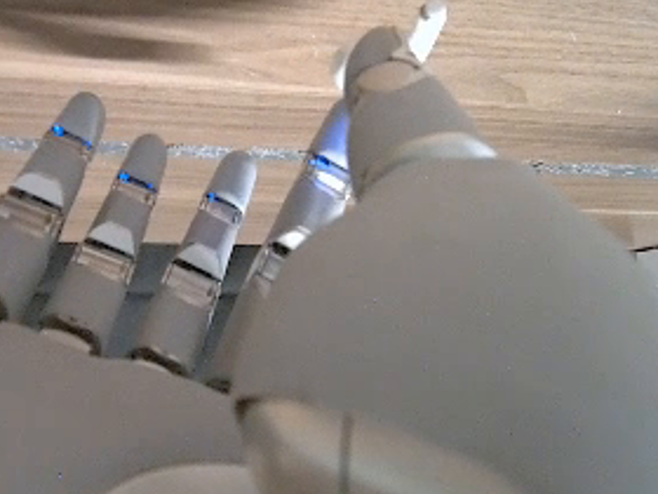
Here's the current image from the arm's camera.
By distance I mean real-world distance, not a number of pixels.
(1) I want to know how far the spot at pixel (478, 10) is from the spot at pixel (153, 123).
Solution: 14.4 centimeters
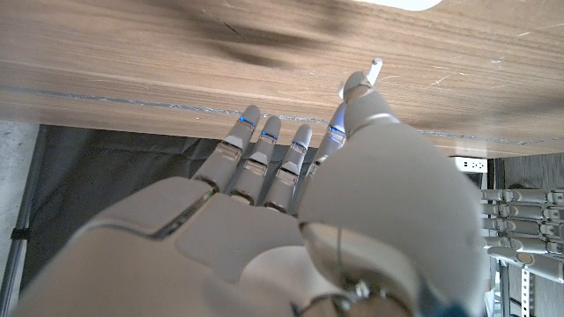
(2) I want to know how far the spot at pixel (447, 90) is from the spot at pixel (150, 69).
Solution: 34.5 centimeters
